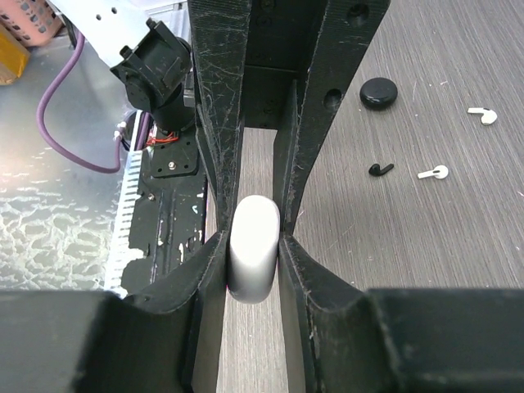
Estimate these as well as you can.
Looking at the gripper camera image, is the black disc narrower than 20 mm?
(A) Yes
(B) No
(B) No
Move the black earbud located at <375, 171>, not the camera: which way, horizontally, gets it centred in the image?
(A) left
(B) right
(A) left
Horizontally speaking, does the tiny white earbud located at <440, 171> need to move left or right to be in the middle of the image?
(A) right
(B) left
(B) left
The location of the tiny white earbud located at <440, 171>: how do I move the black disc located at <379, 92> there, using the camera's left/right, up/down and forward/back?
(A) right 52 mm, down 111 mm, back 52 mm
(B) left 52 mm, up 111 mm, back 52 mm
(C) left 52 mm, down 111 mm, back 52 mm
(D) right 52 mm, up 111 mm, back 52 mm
(A) right 52 mm, down 111 mm, back 52 mm
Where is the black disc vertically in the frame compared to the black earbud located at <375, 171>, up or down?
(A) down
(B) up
(B) up
